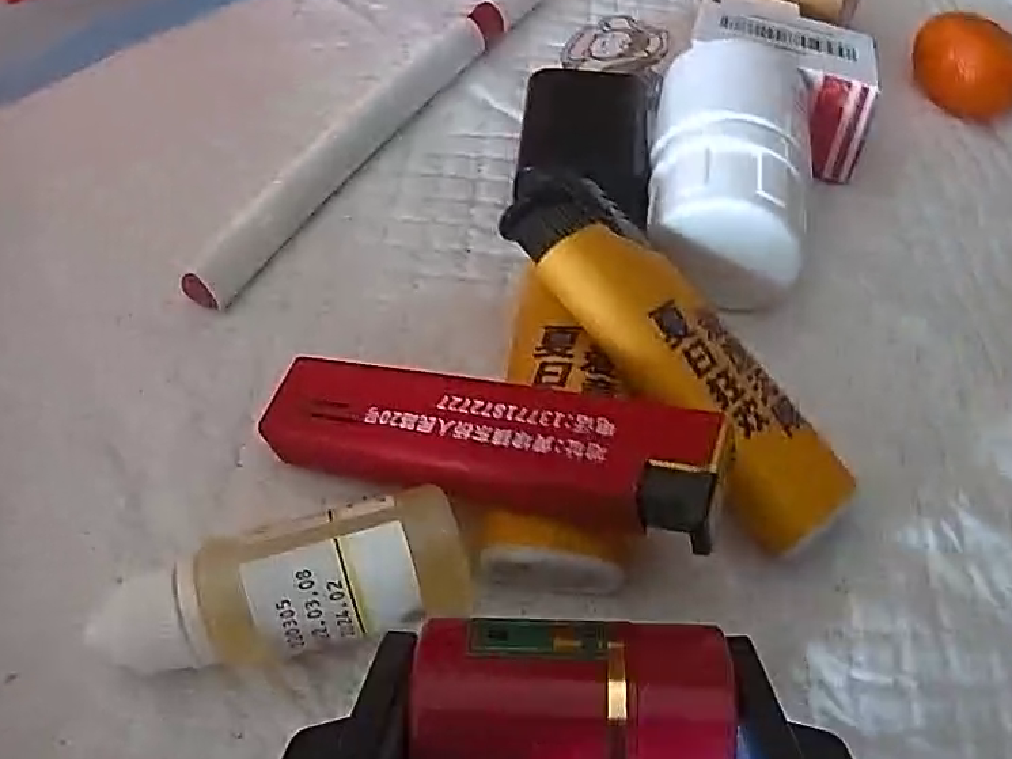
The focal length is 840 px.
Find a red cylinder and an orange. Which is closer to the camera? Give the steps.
Red cylinder: pixel (531, 724), depth ≈ 9.7 cm
Orange: pixel (969, 61), depth ≈ 22.6 cm
Compare the depths: 9.7 < 22.6
Answer: red cylinder
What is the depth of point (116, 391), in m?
0.16
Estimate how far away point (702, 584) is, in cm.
14.1
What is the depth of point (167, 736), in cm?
11.9
